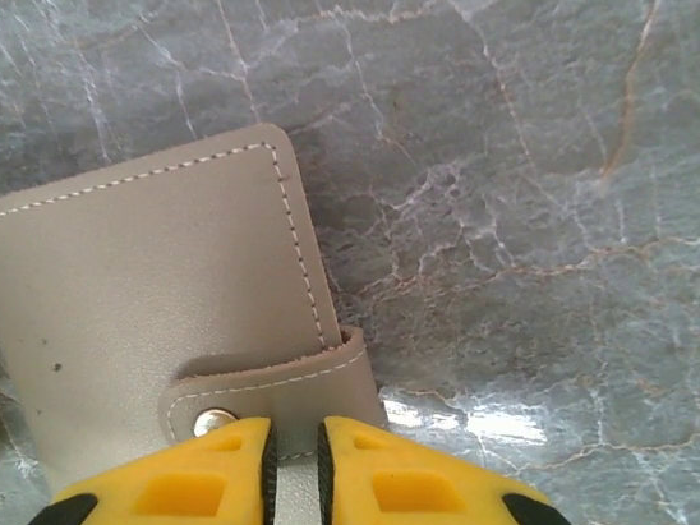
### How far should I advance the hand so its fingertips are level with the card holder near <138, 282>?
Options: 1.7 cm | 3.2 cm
1.7 cm

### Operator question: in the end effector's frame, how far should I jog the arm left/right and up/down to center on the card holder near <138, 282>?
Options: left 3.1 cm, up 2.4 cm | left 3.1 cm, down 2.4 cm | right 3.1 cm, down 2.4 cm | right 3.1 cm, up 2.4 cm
left 3.1 cm, up 2.4 cm

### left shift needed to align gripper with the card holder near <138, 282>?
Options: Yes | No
Yes

